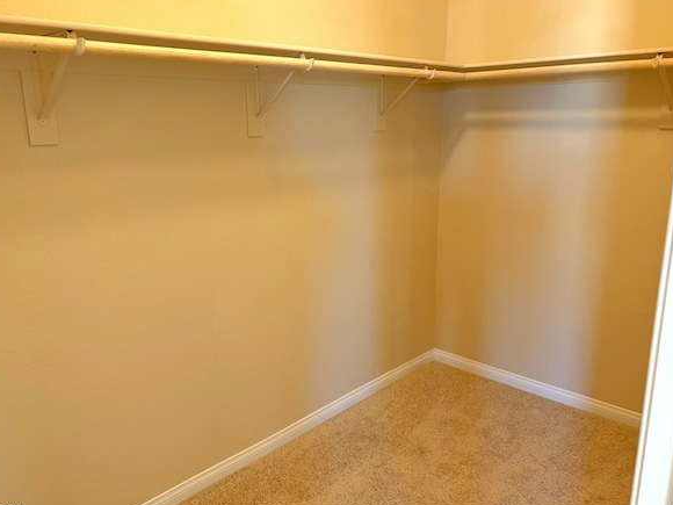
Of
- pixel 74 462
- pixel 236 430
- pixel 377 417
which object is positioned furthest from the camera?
pixel 377 417

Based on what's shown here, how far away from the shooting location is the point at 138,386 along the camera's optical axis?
5.76 ft

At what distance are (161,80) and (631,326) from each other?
216 centimetres

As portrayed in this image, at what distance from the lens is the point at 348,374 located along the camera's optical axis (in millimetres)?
2549

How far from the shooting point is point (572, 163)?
2.38 metres

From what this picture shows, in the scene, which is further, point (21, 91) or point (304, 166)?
point (304, 166)

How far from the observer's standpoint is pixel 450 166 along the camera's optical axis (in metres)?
2.80

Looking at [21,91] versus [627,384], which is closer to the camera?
[21,91]

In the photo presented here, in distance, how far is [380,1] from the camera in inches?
89.6

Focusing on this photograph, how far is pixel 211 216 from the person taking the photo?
6.07 feet

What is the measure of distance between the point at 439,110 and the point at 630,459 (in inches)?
71.1

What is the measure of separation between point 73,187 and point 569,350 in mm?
2251

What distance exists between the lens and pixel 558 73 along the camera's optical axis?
82.7 inches

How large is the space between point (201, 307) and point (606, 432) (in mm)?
1856

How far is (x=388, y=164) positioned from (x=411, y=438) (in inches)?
49.1

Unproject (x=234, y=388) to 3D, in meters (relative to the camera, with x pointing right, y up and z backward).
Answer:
(-0.40, -0.53, -2.06)

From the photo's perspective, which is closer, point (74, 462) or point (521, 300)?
point (74, 462)

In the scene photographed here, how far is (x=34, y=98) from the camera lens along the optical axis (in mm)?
1390

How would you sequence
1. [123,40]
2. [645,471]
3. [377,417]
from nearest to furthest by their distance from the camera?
[645,471]
[123,40]
[377,417]

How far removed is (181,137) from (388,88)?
1081 mm

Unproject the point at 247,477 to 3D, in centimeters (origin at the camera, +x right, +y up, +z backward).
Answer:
(-35, -89, -207)

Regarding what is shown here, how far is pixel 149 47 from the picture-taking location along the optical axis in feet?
4.39

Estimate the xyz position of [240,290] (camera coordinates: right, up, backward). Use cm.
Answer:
(-36, -15, -200)
